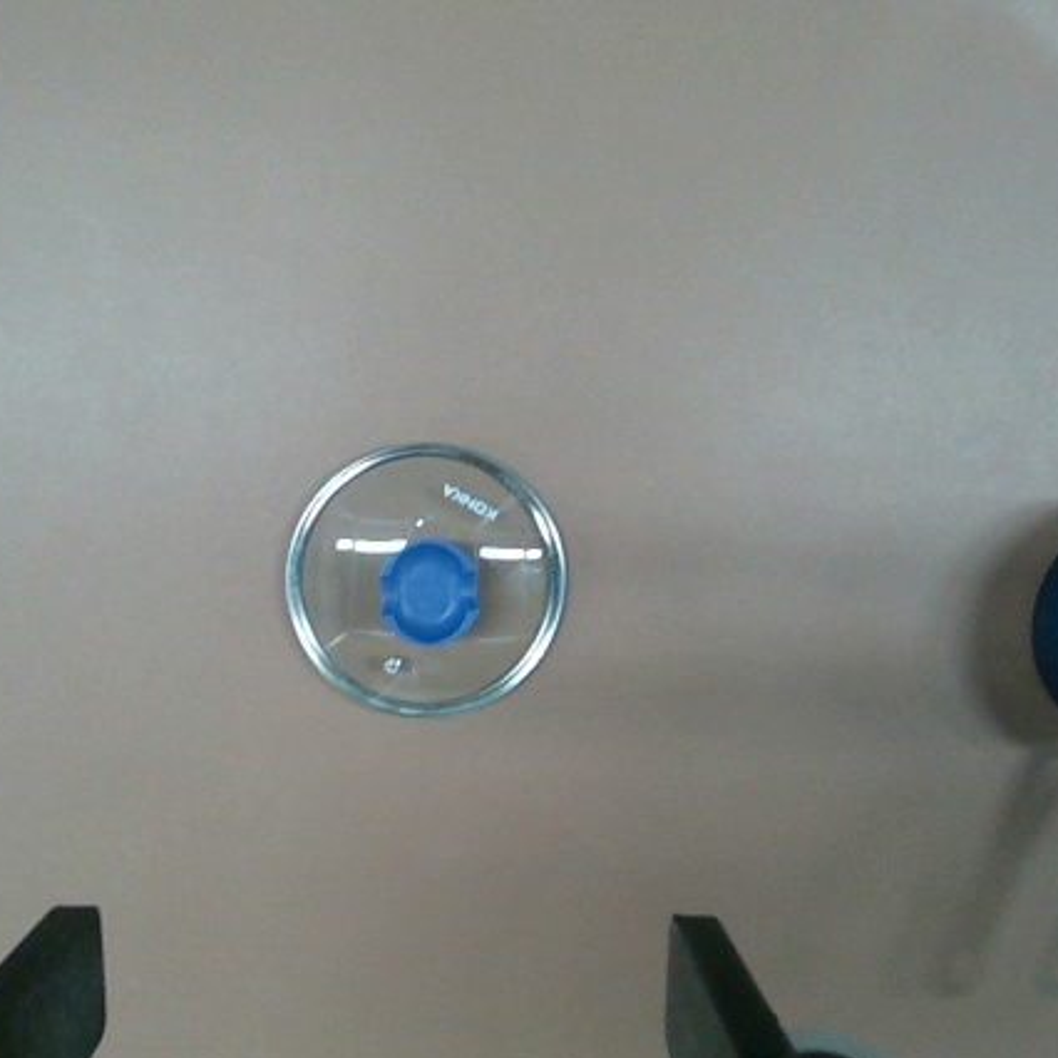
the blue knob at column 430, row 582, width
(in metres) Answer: Just about 0.054 metres.
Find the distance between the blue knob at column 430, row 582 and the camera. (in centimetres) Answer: 54.8 centimetres.
